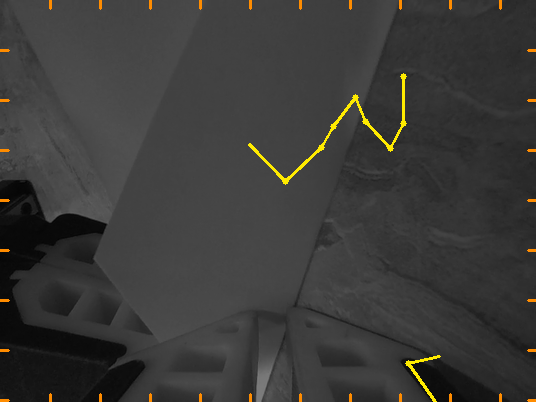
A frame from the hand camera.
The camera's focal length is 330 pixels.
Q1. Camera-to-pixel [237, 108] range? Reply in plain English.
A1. The camera is 74 mm from pixel [237, 108].

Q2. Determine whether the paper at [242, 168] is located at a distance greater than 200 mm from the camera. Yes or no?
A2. No

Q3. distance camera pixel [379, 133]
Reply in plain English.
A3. Maybe 60 mm.

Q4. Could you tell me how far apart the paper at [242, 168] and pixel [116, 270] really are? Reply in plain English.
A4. It's about 50 mm.

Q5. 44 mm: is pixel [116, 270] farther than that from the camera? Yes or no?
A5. Yes

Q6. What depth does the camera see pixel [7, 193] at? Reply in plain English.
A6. I'd estimate 131 mm.

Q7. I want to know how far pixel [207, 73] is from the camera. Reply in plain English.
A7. It's about 74 mm away.

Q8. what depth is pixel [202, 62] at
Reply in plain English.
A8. Its depth is about 74 mm.

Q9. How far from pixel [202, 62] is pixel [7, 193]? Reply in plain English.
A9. It's about 110 mm.

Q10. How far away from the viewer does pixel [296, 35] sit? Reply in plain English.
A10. It's 62 mm away.

